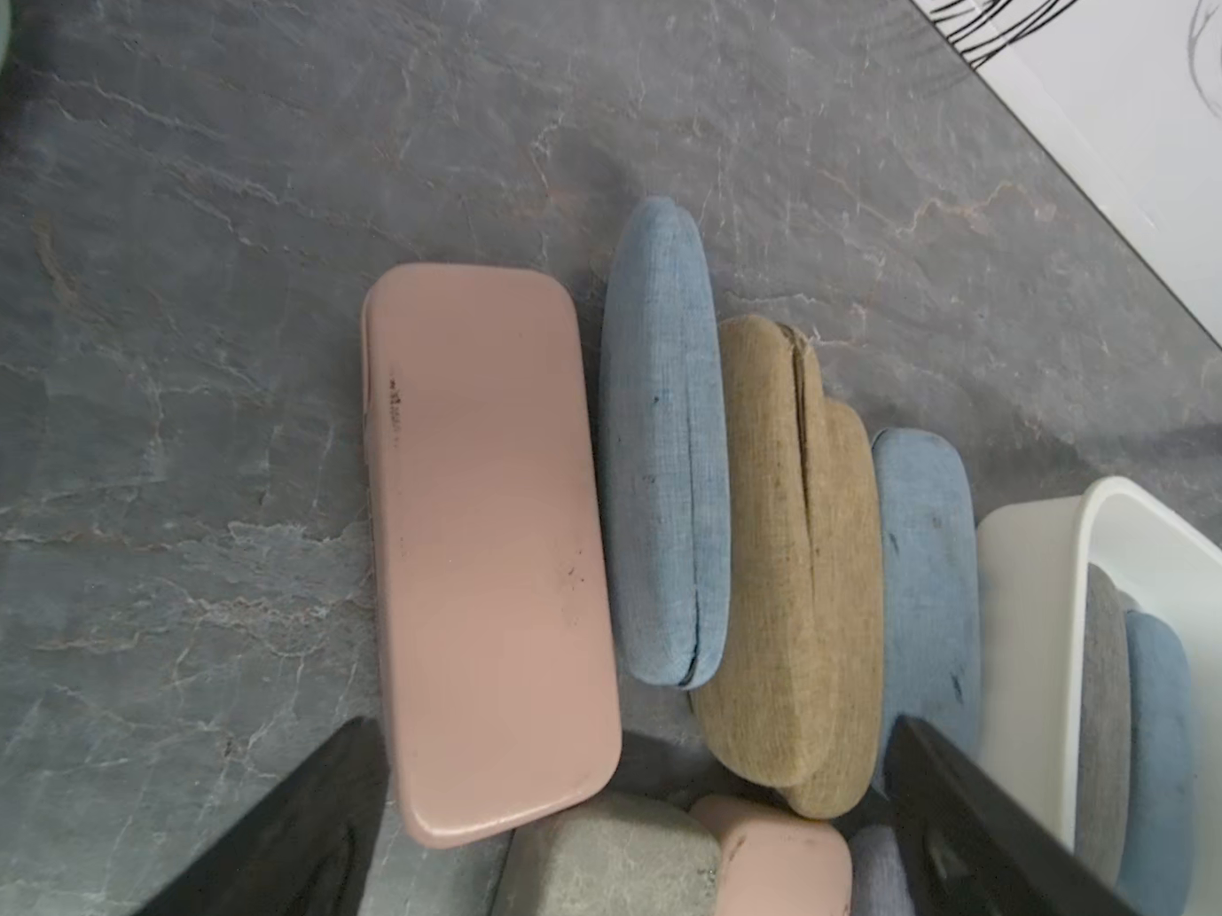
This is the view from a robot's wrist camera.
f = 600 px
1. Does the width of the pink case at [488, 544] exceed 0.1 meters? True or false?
False.
